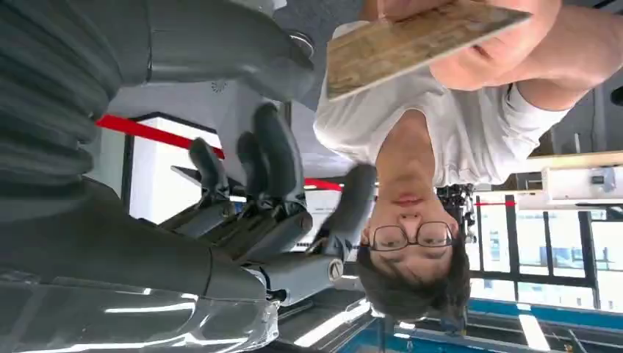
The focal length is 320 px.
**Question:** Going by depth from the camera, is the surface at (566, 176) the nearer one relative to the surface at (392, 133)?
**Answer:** no

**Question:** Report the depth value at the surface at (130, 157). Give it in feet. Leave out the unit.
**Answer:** 10.9

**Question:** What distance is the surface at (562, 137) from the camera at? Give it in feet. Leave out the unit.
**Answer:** 6.8

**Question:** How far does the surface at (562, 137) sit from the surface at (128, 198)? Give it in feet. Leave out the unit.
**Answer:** 12.1

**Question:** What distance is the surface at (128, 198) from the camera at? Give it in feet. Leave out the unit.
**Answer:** 10.4

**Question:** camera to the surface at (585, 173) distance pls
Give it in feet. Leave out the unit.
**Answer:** 6.9

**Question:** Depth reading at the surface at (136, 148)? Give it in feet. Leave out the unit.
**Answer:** 11.0

